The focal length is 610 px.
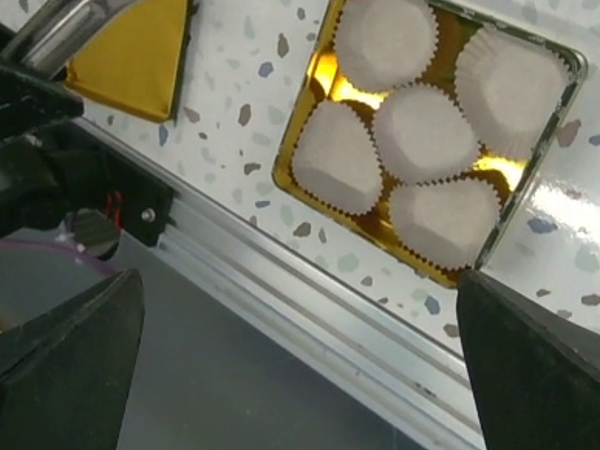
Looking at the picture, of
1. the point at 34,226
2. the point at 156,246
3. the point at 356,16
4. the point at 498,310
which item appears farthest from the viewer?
the point at 156,246

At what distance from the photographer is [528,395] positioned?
10.2 cm

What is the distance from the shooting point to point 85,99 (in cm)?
64.3

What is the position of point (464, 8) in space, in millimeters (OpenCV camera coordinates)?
(106, -139, 385)

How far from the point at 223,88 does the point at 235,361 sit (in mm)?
263

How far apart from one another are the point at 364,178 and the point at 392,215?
0.118 ft

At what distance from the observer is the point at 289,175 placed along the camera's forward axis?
46.9cm

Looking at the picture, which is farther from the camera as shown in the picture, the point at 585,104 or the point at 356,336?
the point at 356,336

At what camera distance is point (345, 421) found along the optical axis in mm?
547

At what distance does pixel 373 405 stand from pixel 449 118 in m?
0.26

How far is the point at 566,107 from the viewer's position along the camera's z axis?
364 millimetres

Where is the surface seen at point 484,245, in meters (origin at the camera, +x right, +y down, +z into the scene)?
(0.127, 0.014, 0.416)

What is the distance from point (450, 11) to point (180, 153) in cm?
29.6

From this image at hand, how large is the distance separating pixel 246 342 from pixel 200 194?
150mm

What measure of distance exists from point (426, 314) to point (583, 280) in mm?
123

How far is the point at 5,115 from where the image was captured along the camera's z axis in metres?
0.35

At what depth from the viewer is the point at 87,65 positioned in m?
0.63

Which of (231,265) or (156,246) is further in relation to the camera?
(156,246)

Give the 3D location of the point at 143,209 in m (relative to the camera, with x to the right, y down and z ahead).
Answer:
(-0.159, -0.016, 0.620)

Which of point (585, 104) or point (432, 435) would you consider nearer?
point (585, 104)

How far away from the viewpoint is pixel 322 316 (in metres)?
0.54

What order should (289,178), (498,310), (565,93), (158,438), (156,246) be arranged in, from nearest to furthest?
(498,310)
(565,93)
(289,178)
(156,246)
(158,438)

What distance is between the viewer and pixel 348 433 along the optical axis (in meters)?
0.55
